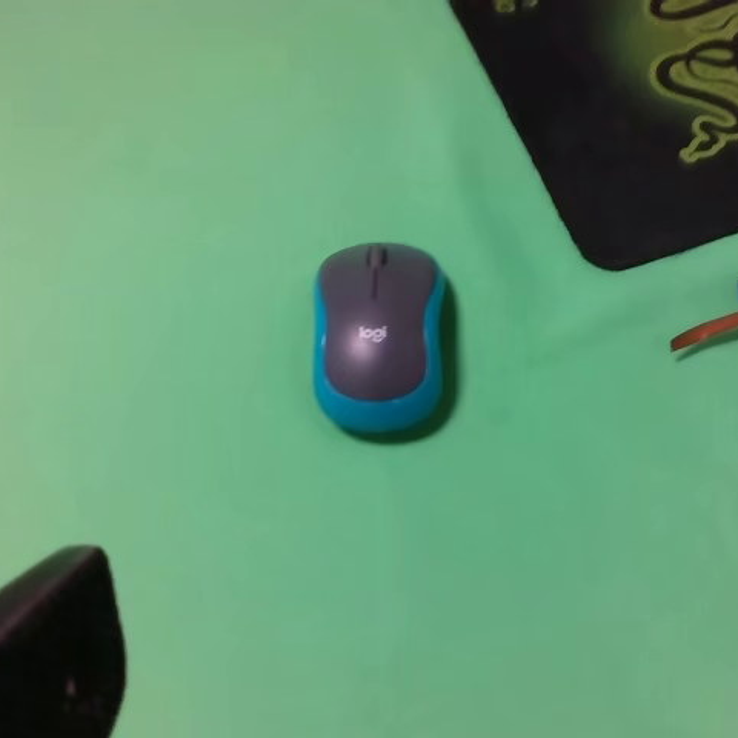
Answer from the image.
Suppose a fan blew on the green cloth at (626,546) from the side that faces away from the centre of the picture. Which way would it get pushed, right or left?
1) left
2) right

1) left

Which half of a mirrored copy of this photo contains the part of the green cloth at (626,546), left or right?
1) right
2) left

2) left

